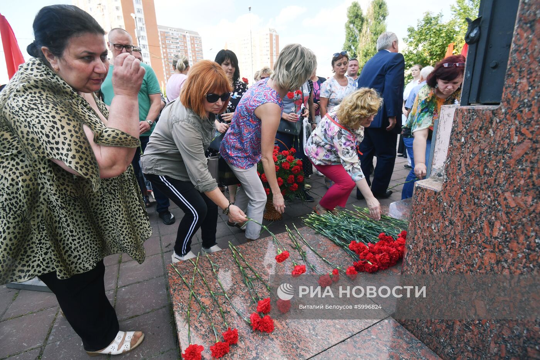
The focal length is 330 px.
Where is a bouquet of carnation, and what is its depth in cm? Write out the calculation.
Position in the image: (285, 173)
Edge pixels: (277, 146), (291, 199)
Apparent size = sqrt((291 - 277)**2 + (199 - 146)**2) = 55 px
Actual size ~ 47.0 cm
Depth = focal length * actual size / apparent size = 330 * 47.0 / 55 = 282.0 cm
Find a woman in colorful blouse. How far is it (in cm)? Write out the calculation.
Position in the image: (263, 133)
Edge pixels: (237, 225), (287, 45)
Apparent size = sqrt((287 - 237)**2 + (225 - 45)**2) = 187 px
Actual size ~ 119.9 cm
Depth = focal length * actual size / apparent size = 330 * 119.9 / 187 = 211.6 cm
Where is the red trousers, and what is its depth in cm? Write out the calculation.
Position in the image: (337, 187)
Edge pixels: (334, 164), (337, 205)
Apparent size = sqrt((337 - 334)**2 + (205 - 164)**2) = 41 px
Actual size ~ 31.2 cm
Depth = focal length * actual size / apparent size = 330 * 31.2 / 41 = 251.1 cm
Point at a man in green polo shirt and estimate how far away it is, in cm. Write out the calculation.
Position in the image: (144, 112)
Edge pixels: (118, 27), (166, 223)
Apparent size = sqrt((166 - 118)**2 + (223 - 27)**2) = 202 px
Actual size ~ 178.0 cm
Depth = focal length * actual size / apparent size = 330 * 178.0 / 202 = 290.8 cm
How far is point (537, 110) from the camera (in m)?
1.030
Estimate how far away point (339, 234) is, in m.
2.078
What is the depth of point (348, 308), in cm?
160.0
